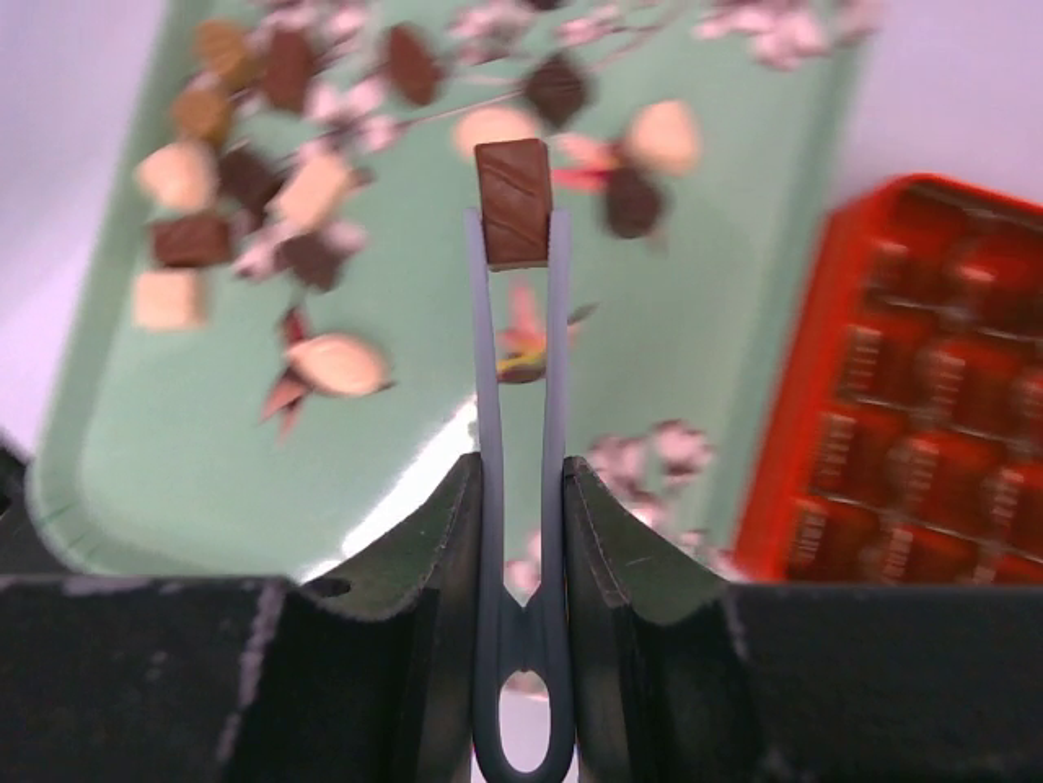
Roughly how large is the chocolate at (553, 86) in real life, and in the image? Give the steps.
Physical span ≈ 2.6 cm
Edges: (536, 69), (578, 111)
Apparent span = √((578 − 536)² + (111 − 69)²) = 59 px
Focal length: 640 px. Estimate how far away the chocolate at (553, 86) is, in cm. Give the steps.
Depth = focal length × physical span ÷ apparent span = 640 × 2.6 ÷ 59 = 28.2 cm
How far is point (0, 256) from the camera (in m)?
0.293
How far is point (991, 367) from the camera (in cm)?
26.2
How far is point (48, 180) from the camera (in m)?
0.293
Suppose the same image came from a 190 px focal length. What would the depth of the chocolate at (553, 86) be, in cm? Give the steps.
Depth = focal length × physical span ÷ apparent span = 190 × 2.6 ÷ 59 = 8.4 cm
